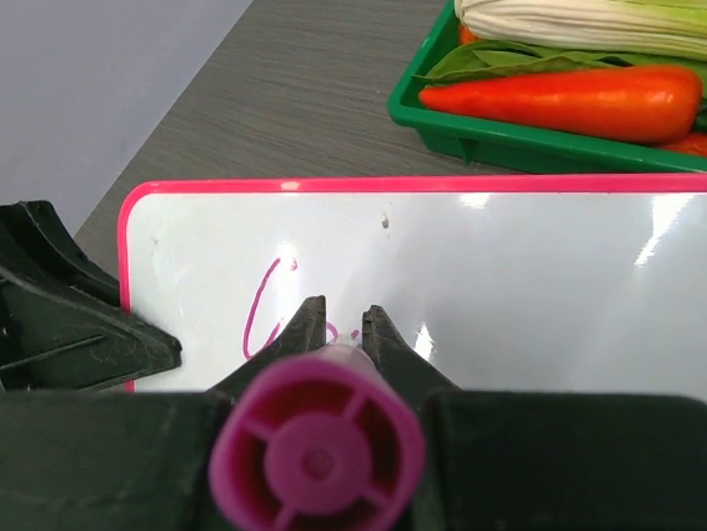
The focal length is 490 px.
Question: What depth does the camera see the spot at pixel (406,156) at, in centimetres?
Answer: Seen from the camera, the spot at pixel (406,156) lies at a depth of 42.1 cm.

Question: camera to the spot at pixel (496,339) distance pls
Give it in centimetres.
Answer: The camera sees the spot at pixel (496,339) at a depth of 16.6 cm.

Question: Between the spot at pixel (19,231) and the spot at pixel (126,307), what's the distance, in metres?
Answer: distance from the spot at pixel (19,231) to the spot at pixel (126,307) is roughly 0.071 m

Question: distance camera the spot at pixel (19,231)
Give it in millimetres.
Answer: The spot at pixel (19,231) sits 249 mm from the camera.

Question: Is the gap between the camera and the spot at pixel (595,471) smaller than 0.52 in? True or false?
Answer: false

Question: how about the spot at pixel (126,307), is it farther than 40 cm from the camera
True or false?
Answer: false

